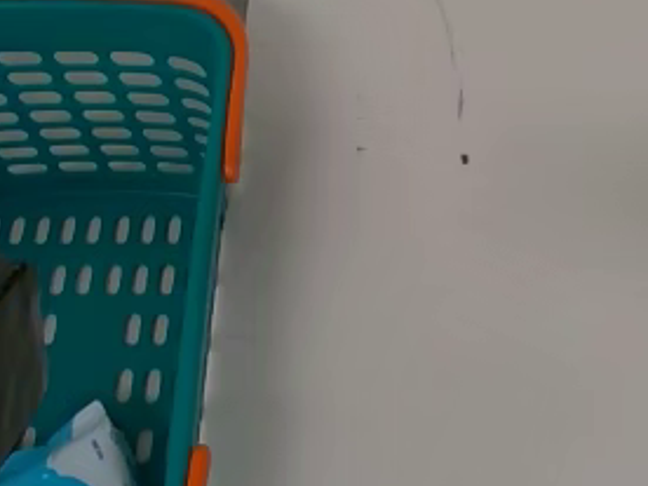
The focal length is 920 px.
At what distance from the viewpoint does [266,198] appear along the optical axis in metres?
0.501

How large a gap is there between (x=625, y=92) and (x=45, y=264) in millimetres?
403

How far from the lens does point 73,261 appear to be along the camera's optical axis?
25.68 inches

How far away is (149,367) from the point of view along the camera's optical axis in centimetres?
61.6

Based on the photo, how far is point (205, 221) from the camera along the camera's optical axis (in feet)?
1.415

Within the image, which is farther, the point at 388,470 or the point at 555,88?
the point at 555,88

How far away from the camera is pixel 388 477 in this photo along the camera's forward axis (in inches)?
17.14

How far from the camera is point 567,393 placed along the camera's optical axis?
17.37 inches

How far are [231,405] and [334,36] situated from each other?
0.726 ft

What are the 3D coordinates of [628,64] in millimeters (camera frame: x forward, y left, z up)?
(511, -176, 103)

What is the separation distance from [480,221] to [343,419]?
0.409ft

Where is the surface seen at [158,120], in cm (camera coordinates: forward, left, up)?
(59.6, 10.4, 7.8)

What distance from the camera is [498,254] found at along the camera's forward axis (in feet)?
1.553

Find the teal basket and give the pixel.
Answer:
[181, 273]

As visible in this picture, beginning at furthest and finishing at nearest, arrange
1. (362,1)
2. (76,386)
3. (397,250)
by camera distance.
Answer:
(76,386), (362,1), (397,250)

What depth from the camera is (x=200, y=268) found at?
42.6cm

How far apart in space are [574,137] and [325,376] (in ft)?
0.619
